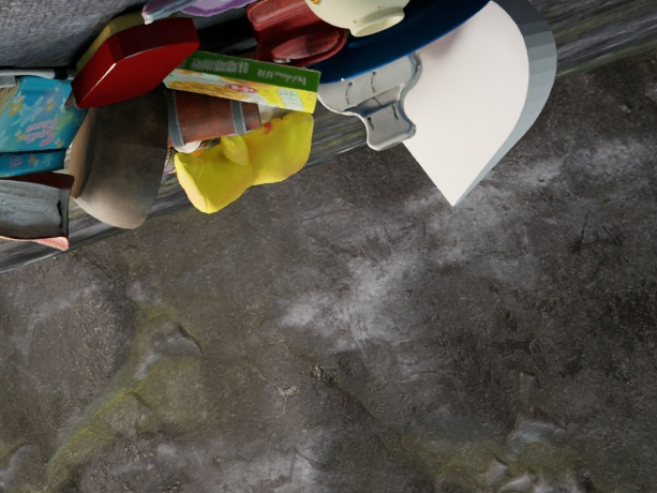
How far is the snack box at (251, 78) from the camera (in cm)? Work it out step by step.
Edge pixels: (170, 72), (317, 97)
Physical span ≈ 15.5 cm
Span in the image = √((317 - 170)² + (97 - 72)²) = 149 px
Focal length ≈ 980 px
Depth = focal length × physical span / span in the image = 980 × 15.5 / 149 = 101.9 cm
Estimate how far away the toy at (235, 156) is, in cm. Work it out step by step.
Edge pixels: (178, 182), (312, 134)
Physical span ≈ 19.0 cm
Span in the image = √((312 - 178)² + (182 - 134)²) = 142 px
Depth = focal length × physical span / span in the image = 980 × 19.0 / 142 = 131.1 cm
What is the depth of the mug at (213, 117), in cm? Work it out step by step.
Edge pixels: (167, 121), (261, 121)
Physical span ≈ 11.0 cm
Span in the image = 261 - 167 = 94 px
Depth = focal length × physical span / span in the image = 980 × 11.0 / 94 = 114.7 cm
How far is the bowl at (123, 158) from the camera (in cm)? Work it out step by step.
Edge pixels: (159, 87), (130, 229)
Physical span ≈ 15.8 cm
Span in the image = √((159 - 130)² + (229 - 87)²) = 145 px
Depth = focal length × physical span / span in the image = 980 × 15.8 / 145 = 106.8 cm
